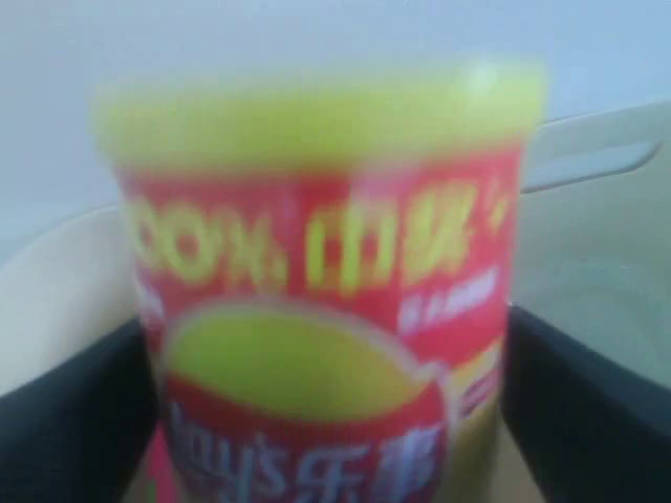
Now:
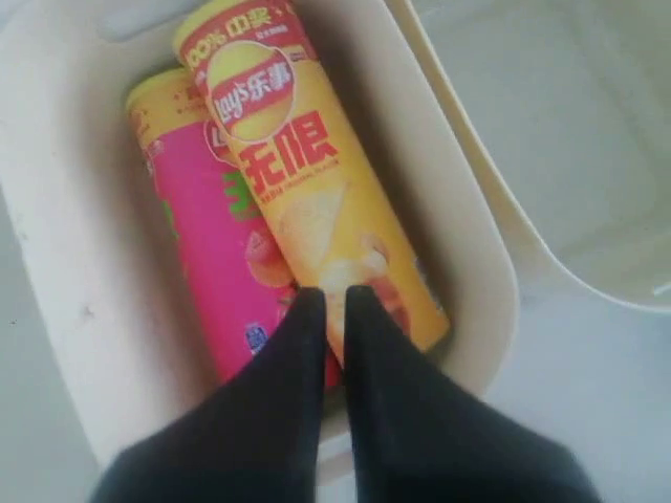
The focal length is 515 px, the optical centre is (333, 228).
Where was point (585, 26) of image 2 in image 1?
[670, 313]
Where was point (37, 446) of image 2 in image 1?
out of view
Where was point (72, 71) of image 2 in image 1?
[93, 279]
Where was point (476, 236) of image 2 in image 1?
out of view
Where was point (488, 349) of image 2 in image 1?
out of view
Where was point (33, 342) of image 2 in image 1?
out of view
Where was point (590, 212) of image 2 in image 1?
out of view
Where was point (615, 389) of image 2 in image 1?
out of view
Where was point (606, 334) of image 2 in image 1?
out of view
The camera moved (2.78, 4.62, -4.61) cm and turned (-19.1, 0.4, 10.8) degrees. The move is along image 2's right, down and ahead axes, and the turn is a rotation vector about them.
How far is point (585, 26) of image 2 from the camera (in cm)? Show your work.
Same point in image 1: (670, 313)
Lens distortion: small
Corrected for the turn = (670, 313) rotated by (19.1, -0.4, -10.8) degrees = (666, 75)
Shift in x = 666 - 585 = 81 px
Pixels from centre = 666 - 333 = 333 px
Depth = (focal length × move right - pixels from centre × move ahead) / shift = (515 × 2.78 - 333 × (-4.61)) / 81 = (1431.7 - (-1535.13)) / 81 = 2966.83 / 81 = 36.6 cm
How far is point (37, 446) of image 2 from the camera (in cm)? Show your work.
Same point in image 1: out of view, so can't triangulate
Depth ≈ 35.0 cm
